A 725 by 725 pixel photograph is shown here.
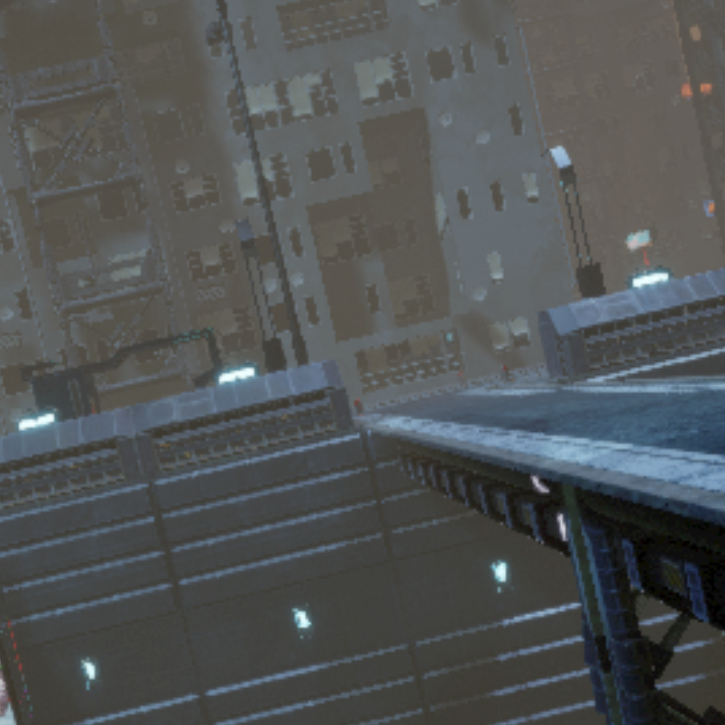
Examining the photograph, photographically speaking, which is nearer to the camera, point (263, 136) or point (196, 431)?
point (196, 431)

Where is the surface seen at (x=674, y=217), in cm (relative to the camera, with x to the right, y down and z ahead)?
(2289, -1037, 6883)

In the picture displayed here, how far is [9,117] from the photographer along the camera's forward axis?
35.1 meters

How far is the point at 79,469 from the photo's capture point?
75.2ft

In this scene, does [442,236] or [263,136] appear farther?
[442,236]

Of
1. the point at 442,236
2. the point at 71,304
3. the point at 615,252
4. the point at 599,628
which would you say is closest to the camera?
the point at 599,628

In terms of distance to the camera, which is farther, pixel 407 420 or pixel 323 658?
pixel 323 658

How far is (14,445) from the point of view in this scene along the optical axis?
23.1 metres

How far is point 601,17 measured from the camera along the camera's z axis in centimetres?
6632

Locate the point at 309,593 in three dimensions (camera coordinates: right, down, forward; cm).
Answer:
(-154, 649, 2348)

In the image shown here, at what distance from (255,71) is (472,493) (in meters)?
27.1

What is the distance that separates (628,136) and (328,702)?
177 ft

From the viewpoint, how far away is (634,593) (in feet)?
38.1

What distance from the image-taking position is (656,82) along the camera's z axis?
2644 inches

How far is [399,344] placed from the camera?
39.4 metres

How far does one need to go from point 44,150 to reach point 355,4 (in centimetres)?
1505

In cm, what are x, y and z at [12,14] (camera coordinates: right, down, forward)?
(-1436, -1394, 3532)

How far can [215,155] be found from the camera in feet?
124

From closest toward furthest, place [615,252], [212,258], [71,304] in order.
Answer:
[71,304] < [212,258] < [615,252]

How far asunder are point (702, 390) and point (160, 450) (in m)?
14.4

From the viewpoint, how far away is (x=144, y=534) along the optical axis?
74.6ft

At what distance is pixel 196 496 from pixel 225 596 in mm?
2876

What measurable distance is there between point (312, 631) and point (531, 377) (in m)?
11.5
